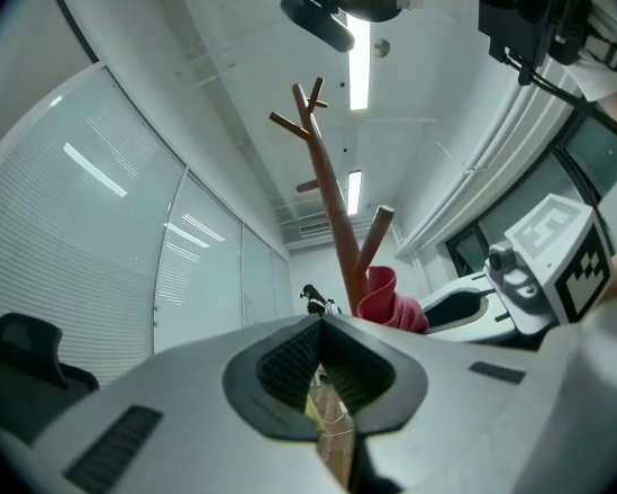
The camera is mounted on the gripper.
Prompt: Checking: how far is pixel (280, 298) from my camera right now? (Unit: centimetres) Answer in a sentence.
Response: The depth of pixel (280, 298) is 281.3cm.

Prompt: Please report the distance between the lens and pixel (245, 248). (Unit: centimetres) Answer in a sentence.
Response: Along the camera's viewing axis, pixel (245, 248) is 218.1cm out.

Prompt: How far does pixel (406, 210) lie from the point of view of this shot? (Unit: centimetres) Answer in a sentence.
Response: The z-distance from the camera to pixel (406, 210) is 317.9cm.

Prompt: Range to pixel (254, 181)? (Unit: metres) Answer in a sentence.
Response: The range from the camera to pixel (254, 181) is 2.587m.

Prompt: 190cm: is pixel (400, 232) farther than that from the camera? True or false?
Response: true

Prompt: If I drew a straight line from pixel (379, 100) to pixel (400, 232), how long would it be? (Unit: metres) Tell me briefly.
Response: Straight-line distance, pixel (379, 100) to pixel (400, 232): 2.528m.

